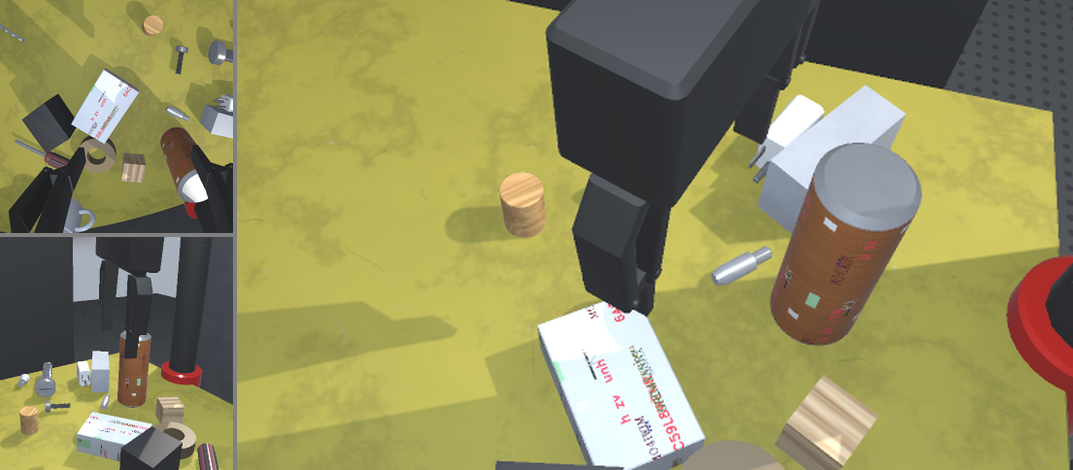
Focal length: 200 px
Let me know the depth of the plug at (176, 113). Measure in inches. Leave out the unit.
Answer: 11.8
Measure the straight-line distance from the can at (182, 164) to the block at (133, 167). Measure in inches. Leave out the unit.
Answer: 4.1
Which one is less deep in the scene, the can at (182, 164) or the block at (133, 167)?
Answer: can
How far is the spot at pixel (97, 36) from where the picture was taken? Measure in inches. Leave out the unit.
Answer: 11.1
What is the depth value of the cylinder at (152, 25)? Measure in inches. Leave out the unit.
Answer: 9.5
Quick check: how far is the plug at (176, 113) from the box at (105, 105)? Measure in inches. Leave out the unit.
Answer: 4.5
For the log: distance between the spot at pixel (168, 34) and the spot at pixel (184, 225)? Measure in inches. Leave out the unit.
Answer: 26.1
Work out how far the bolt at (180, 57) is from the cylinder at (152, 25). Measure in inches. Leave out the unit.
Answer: 2.7
